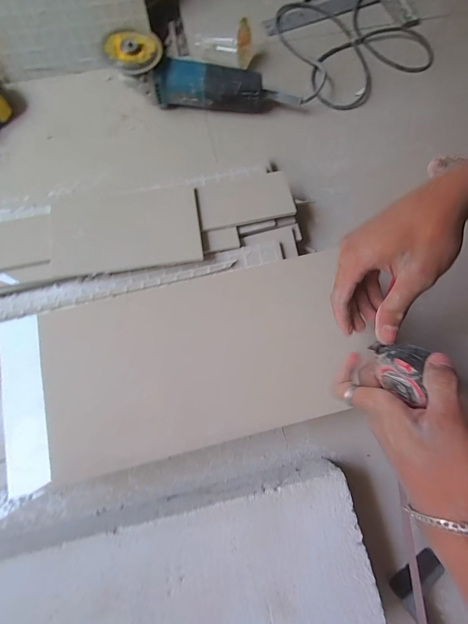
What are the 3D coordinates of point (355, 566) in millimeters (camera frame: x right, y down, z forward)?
(137, 288, 328)

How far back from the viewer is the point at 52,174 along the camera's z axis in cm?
52.0

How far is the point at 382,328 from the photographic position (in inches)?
10.56

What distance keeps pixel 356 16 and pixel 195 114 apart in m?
0.410

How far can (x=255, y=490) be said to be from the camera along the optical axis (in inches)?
14.08

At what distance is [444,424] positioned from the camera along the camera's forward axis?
0.710ft

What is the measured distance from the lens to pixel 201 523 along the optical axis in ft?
1.103

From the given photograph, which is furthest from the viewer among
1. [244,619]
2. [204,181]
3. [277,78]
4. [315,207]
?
[277,78]

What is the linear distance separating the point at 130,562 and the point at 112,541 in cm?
3.1

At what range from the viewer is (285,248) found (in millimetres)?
453

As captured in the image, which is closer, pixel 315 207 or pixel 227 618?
pixel 227 618

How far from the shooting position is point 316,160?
1.753 feet

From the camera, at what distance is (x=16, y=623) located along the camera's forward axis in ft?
1.032

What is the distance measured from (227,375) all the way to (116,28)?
27.65 inches

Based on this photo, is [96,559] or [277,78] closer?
[96,559]

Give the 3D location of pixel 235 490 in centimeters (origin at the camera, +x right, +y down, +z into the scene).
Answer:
(0.2, 22.6, 36.9)

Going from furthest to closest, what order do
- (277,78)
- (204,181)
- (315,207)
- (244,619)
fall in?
(277,78), (315,207), (204,181), (244,619)

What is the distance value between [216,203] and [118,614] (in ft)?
1.700

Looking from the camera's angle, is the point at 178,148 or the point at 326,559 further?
the point at 178,148

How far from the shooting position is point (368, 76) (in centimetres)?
56.6

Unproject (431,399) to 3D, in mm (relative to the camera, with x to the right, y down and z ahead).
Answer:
(155, 69, 229)

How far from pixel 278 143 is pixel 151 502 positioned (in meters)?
0.619

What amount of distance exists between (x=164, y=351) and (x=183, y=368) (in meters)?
0.031
